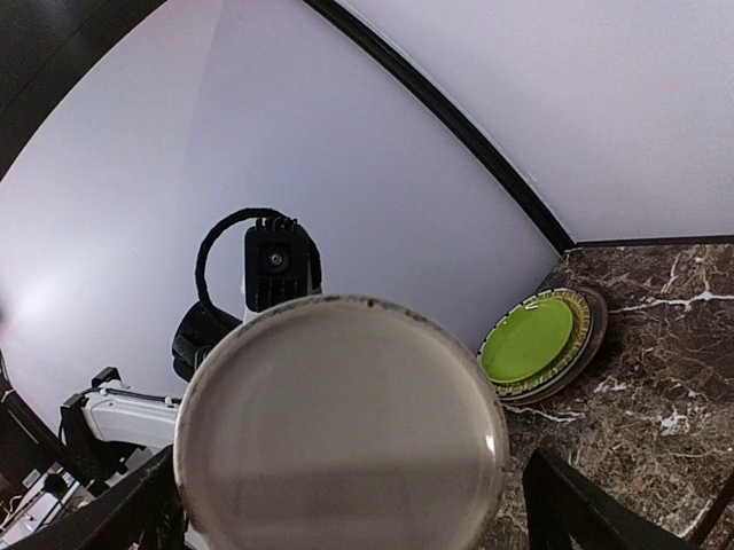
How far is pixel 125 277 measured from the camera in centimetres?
61.4

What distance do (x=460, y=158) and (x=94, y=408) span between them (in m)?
0.70

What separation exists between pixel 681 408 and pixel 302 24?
32.57 inches

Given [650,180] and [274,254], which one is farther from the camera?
[650,180]

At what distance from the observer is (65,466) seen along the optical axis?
593 millimetres

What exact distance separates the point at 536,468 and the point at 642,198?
1.785 feet

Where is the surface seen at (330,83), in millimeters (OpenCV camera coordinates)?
(-47, -353, 660)

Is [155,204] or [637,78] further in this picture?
[155,204]

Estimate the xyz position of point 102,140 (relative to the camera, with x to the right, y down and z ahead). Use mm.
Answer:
(-471, -252, 596)

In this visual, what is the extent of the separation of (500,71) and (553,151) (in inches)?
6.07

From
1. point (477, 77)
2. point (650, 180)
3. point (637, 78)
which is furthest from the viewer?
point (477, 77)

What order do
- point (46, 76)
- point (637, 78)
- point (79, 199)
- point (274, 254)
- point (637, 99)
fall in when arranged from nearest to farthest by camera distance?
point (274, 254) → point (637, 78) → point (637, 99) → point (79, 199) → point (46, 76)

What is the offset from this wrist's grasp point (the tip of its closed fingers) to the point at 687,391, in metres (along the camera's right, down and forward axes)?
(0.320, 0.060, 0.181)

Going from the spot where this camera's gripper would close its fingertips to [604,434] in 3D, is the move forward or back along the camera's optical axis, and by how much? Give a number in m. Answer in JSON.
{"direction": "forward", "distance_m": 0.237}

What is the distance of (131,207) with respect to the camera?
2.008 ft

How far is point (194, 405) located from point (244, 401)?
1.1 cm

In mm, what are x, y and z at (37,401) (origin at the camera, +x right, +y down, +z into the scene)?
(-645, 254, 585)

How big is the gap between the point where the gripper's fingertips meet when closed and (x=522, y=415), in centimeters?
44.9

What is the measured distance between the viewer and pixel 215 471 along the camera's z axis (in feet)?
0.24

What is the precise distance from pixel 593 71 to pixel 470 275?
0.42m

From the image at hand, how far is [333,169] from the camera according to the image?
66.5 cm

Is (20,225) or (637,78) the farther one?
(20,225)

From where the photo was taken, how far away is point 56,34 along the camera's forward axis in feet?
5.60

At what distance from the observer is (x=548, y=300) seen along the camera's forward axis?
523 mm

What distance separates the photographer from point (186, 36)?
61.2cm

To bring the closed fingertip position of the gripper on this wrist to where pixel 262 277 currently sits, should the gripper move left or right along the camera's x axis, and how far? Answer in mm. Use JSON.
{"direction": "left", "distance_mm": 55}

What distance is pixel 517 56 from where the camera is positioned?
44.9 centimetres
